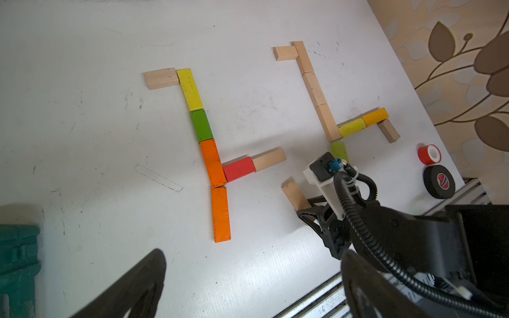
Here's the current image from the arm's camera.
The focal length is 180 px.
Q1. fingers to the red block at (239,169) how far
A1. 0.256m

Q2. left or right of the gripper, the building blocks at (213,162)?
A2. left

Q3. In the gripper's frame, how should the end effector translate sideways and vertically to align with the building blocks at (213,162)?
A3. left by 0.076m, down by 0.072m

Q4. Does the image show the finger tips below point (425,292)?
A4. no

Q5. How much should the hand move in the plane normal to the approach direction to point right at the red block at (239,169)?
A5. left by 0.028m, down by 0.087m

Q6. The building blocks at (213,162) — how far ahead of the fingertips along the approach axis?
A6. 0.237m

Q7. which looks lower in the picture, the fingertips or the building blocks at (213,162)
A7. the fingertips

